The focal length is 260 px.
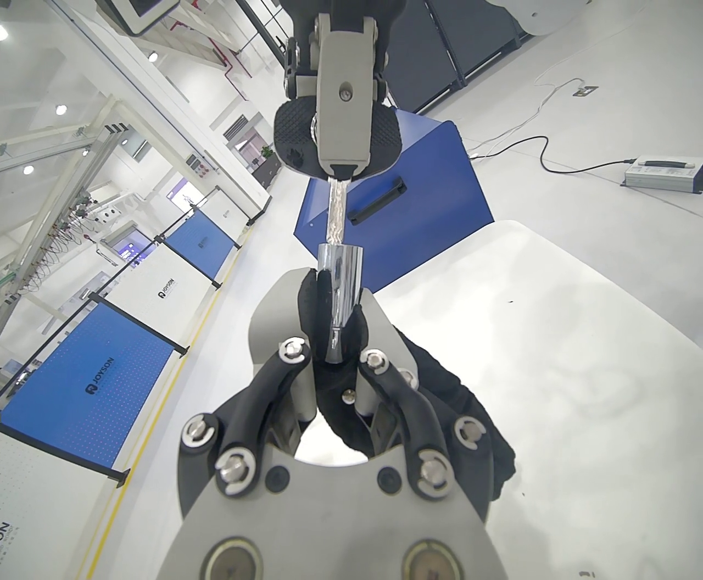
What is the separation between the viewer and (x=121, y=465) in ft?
6.987

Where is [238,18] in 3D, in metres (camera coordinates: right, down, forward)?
(-1.909, -5.399, 4.725)

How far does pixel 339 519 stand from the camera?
5.3 centimetres

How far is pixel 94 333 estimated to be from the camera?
2498mm

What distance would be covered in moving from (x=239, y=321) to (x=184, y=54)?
5467 millimetres

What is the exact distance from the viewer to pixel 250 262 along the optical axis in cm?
414.0

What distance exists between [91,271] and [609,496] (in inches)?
249.83

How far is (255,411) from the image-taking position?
0.069 m

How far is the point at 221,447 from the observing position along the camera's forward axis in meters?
0.065

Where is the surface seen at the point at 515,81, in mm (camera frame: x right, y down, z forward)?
(1748, -2080, 2381)

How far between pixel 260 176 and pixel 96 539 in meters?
7.408

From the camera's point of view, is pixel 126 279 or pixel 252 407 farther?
pixel 126 279

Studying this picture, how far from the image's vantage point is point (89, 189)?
15.969ft

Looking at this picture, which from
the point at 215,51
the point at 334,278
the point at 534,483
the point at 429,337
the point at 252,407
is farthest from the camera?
the point at 215,51

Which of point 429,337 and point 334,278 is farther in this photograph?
point 429,337

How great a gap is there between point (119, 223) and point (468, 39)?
252.03 inches

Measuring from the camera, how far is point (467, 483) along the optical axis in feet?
0.202

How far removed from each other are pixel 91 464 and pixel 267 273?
2365 mm

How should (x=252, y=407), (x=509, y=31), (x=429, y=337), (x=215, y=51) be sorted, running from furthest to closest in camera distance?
(x=215, y=51)
(x=509, y=31)
(x=429, y=337)
(x=252, y=407)

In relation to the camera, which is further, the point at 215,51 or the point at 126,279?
the point at 215,51

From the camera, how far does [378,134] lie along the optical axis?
11.8cm

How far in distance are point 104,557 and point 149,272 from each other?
297.9cm

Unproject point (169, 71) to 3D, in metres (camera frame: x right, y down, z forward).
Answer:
(-3.440, -4.610, 5.042)
